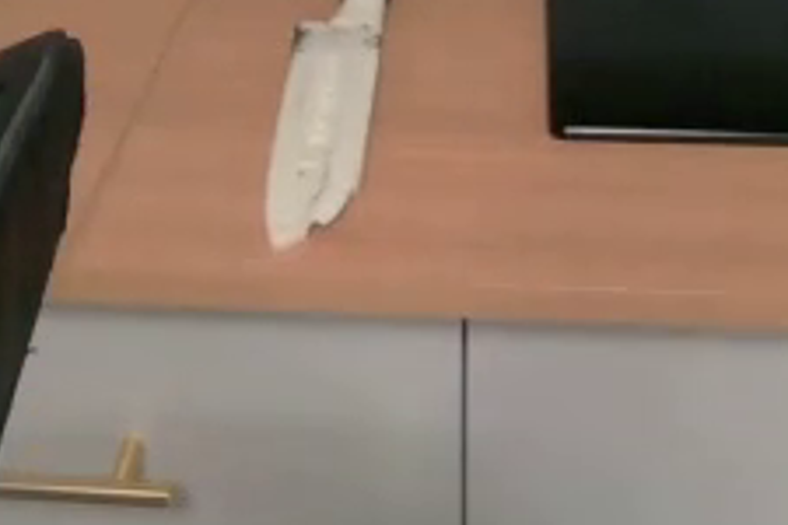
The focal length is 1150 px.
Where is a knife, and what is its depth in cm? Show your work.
Pixel: (316, 169)
Edge pixels: (289, 74), (372, 88)
Size in pixels = sqrt((372 - 289)^2 + (88 - 74)^2) = 84 px
Actual size: about 3.7 cm
Depth = focal length * actual size / size in pixels = 1150 * 3.7 / 84 = 50.7 cm
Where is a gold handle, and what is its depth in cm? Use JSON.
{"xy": [120, 488], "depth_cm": 56.1}
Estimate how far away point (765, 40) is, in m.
0.54
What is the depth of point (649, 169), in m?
0.47
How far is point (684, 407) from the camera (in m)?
0.52
